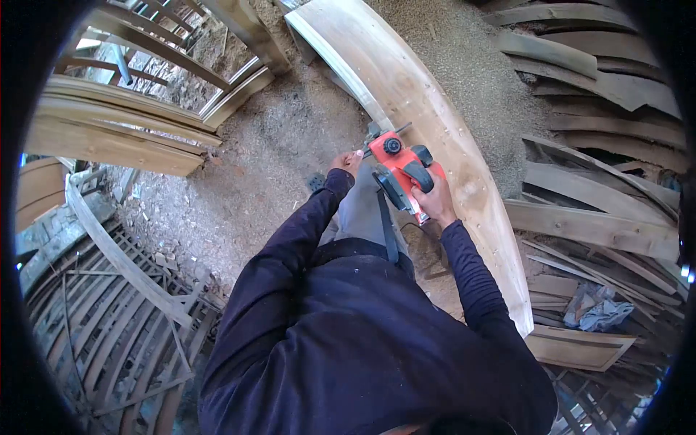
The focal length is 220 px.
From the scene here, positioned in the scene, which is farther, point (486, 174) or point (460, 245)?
point (486, 174)

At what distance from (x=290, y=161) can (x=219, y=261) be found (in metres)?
0.976

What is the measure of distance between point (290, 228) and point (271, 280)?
0.412ft

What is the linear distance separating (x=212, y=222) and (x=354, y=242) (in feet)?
4.286

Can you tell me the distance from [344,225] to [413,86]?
19.05 inches

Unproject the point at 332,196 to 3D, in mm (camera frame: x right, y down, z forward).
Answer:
(-51, -64, 477)

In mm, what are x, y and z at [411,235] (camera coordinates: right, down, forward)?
(382, 68, 1524)

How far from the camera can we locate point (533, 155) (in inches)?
47.89

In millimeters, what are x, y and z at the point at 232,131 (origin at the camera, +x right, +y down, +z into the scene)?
(-748, -571, 1106)

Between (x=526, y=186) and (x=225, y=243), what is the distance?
224.8 centimetres

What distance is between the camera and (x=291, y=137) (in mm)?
1215

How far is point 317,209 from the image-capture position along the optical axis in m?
0.452

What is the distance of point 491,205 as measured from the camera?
2.064ft

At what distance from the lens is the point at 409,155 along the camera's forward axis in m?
0.508

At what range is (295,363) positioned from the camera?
172 millimetres

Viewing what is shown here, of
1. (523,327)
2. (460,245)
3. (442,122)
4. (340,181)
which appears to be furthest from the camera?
(523,327)

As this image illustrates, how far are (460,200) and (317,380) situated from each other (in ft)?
2.023

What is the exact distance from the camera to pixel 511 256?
0.679 metres

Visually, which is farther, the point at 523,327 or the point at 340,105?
the point at 340,105

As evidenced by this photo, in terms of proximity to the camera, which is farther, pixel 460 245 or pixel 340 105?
pixel 340 105

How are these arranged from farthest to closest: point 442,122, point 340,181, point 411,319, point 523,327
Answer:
point 523,327 → point 442,122 → point 340,181 → point 411,319

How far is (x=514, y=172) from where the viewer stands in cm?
122.0

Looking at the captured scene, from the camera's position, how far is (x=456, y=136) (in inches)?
22.30
